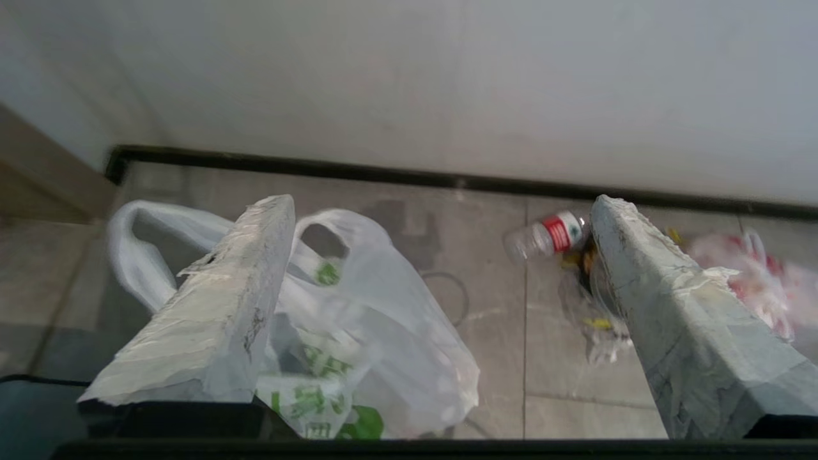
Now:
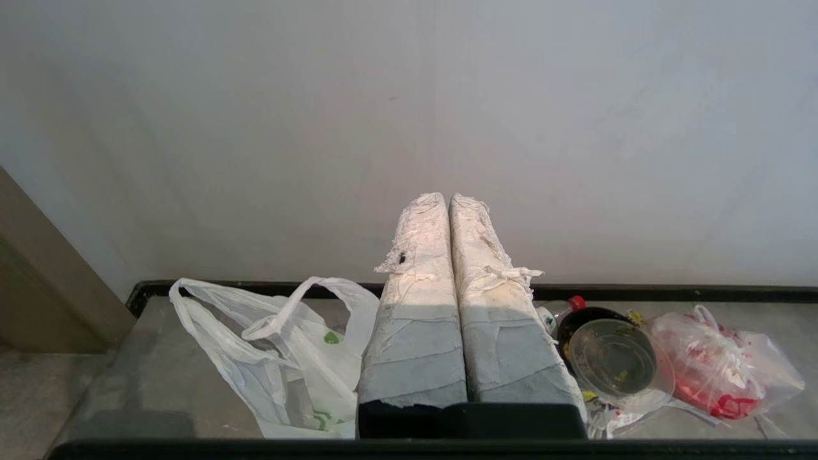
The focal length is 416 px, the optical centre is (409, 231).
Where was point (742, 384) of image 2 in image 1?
[770, 324]
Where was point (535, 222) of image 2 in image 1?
[584, 121]
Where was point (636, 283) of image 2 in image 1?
[682, 194]
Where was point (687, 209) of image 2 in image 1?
[787, 122]
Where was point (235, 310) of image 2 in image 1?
[209, 237]
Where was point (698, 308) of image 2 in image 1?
[749, 235]
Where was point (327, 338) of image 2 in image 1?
[321, 273]
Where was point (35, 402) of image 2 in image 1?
[29, 271]
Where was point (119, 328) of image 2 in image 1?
[98, 199]
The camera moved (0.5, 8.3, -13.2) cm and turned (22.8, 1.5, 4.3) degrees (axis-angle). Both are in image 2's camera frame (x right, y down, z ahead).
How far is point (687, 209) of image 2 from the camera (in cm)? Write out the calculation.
Match in image 1: (787, 122)
Lens distortion: small
Corrected for the turn = (787, 122) rotated by (-22.8, -1.5, -4.3) degrees = (752, 265)
Shift in x = 752 - 687 = 65 px
Pixels from centre = 752 - 409 = 343 px
Depth = (focal length * move right - pixels from centre * move ahead) / shift = (416 * 0.5 - 343 * (-13.2)) / 65 = (208 - (-4527.6)) / 65 = 4735.6 / 65 = 72.9 cm
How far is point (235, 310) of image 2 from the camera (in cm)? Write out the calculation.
Match in image 1: (209, 237)
Lens distortion: small
Corrected for the turn = (209, 237) rotated by (-22.8, -1.5, -4.3) degrees = (182, 432)
Shift in y = 432 - 310 = 122 px
Pixels from centre = 432 - 231 = 201 px
Depth = (focal length * move down - pixels from centre * move ahead) / shift = (416 * 8.3 - 201 * (-13.2)) / 122 = (3452.8 - (-2653.2)) / 122 = 6106 / 122 = 50.0 cm
